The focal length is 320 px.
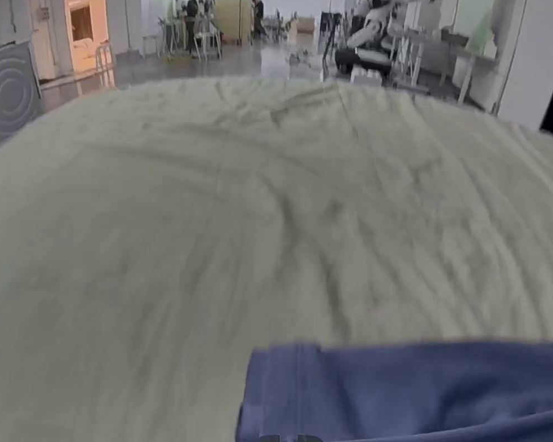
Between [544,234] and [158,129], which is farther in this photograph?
[158,129]

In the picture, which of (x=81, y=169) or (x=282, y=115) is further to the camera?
(x=282, y=115)

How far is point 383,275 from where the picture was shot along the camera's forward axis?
247mm

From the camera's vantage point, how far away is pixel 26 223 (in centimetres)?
31.6

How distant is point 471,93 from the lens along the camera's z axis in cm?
358.5

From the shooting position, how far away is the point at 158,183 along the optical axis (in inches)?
14.45

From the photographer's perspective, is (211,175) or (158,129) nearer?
(211,175)

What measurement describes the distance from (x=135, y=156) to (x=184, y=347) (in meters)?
0.339

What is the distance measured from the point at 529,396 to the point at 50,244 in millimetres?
447

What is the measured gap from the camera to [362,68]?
3616 millimetres

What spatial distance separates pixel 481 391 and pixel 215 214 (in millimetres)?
275

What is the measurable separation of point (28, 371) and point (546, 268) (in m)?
0.506

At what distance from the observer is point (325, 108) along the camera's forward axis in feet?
2.127

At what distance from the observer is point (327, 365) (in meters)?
0.175

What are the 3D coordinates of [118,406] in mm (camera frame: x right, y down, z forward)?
(-98, 106, 152)

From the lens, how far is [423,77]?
14.406 ft

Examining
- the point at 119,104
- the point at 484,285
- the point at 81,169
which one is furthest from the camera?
the point at 119,104

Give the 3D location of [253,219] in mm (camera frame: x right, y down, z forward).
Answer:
(-22, -2, 306)

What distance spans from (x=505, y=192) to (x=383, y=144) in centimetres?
20.9

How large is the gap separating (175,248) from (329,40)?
570.7 centimetres

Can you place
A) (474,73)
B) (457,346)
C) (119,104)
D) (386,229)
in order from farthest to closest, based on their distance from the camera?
1. (474,73)
2. (119,104)
3. (386,229)
4. (457,346)

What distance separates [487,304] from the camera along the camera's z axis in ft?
0.741

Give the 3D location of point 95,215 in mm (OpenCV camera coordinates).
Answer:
(-198, -15, 317)
